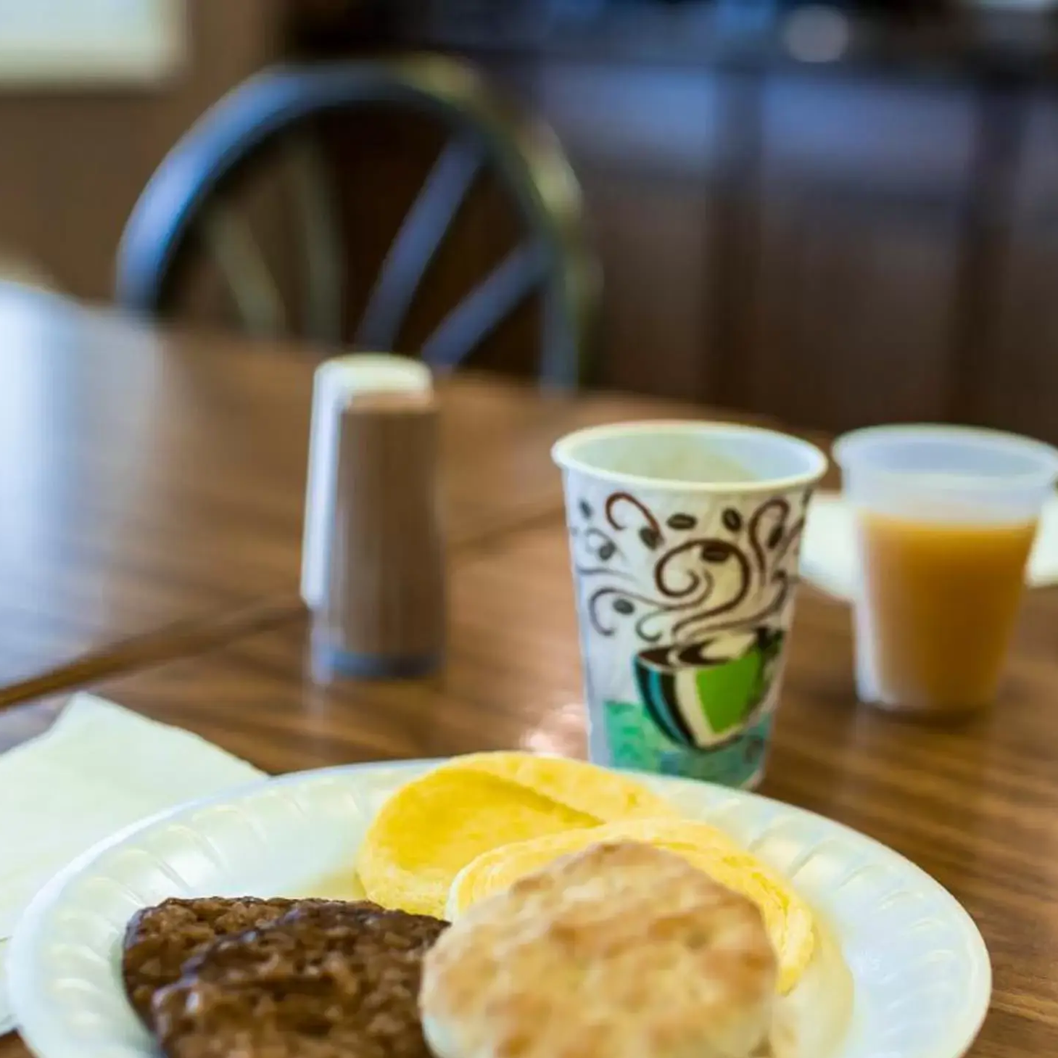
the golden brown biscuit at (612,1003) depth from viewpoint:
61.1 centimeters
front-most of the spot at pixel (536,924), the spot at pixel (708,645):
the spot at pixel (536,924)
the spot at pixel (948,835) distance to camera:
81.0 centimeters
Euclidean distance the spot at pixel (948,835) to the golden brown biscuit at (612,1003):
22.2 centimeters
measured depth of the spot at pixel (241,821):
74.4 centimeters
